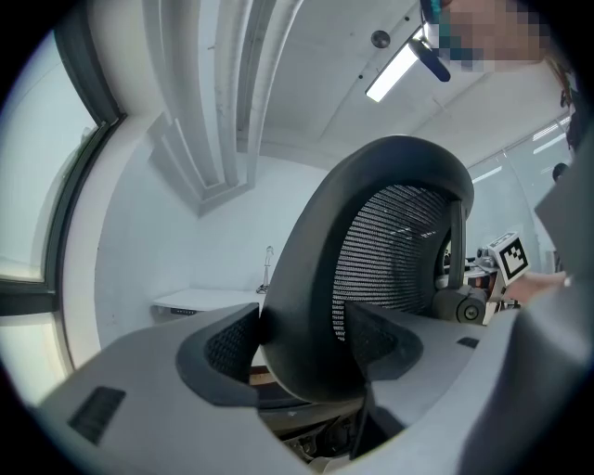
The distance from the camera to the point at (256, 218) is 58.1 in.
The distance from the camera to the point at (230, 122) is 28.6 in.
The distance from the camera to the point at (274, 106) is 62.1 in.
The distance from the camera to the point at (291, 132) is 81.1 in.
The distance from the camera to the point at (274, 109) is 63.9 in.
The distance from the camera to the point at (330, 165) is 84.8 in.
